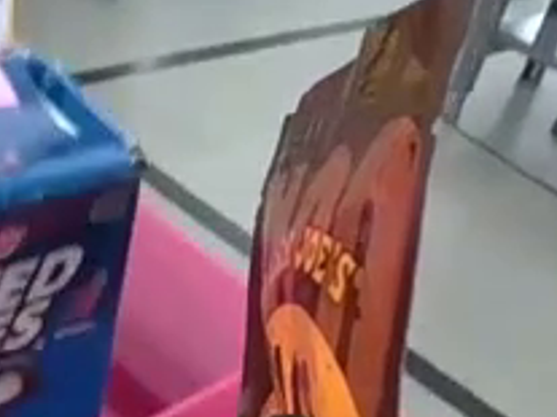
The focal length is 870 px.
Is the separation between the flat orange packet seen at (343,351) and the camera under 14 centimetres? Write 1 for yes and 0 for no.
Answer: 1
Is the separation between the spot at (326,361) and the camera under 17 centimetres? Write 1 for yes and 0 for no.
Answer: 1
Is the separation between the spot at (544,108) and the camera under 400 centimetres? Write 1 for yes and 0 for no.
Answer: 1
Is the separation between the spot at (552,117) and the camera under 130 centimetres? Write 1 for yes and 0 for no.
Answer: 0
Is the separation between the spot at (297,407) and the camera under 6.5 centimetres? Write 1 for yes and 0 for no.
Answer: 0
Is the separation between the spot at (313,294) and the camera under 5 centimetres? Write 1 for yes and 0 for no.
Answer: 0
